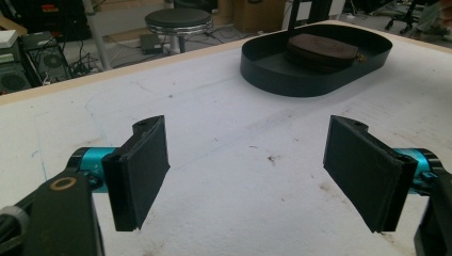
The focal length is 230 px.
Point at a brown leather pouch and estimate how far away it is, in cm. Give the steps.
Position in the image: (324, 54)
Opposite edges: (287, 45), (353, 61)
Apparent span = √((353 - 287)² + (61 - 45)²) = 68 px
Actual span ≈ 10.5 cm
Depth = focal length · actual span / apparent span = 230 · 10.5 / 68 = 35.5 cm
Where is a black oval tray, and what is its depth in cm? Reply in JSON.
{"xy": [275, 75], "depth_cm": 29.5}
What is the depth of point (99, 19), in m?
1.448
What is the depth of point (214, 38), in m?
2.386
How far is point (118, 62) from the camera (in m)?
1.866
